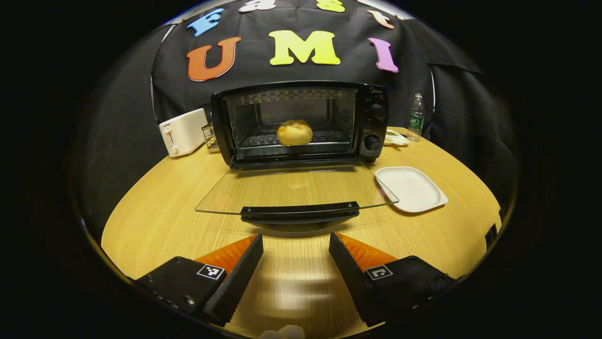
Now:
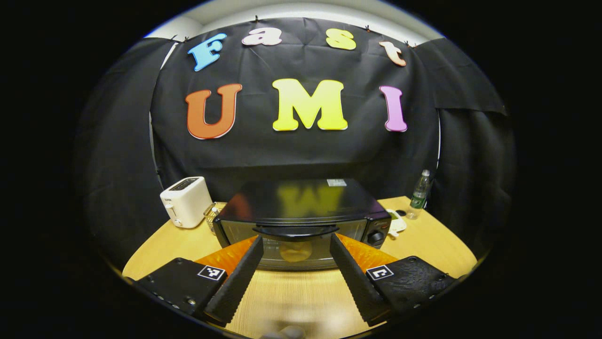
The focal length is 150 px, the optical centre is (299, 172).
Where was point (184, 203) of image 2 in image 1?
[183, 126]
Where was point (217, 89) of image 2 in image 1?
[218, 43]
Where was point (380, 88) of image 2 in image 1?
[369, 39]
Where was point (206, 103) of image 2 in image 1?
[207, 54]
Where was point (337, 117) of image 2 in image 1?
[330, 55]
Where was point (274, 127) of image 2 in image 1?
[271, 62]
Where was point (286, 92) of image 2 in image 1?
[281, 39]
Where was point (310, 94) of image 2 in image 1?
[304, 39]
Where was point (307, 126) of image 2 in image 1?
[302, 61]
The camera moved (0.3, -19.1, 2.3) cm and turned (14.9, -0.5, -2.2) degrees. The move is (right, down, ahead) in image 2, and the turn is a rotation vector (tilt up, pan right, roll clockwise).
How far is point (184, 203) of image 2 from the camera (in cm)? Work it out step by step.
Same point in image 1: (183, 126)
Lens distortion: too large to triangulate
Depth ≈ 35.6 cm
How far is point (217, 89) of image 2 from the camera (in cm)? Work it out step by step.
Same point in image 1: (218, 43)
Lens distortion: too large to triangulate
Depth ≈ 50.0 cm
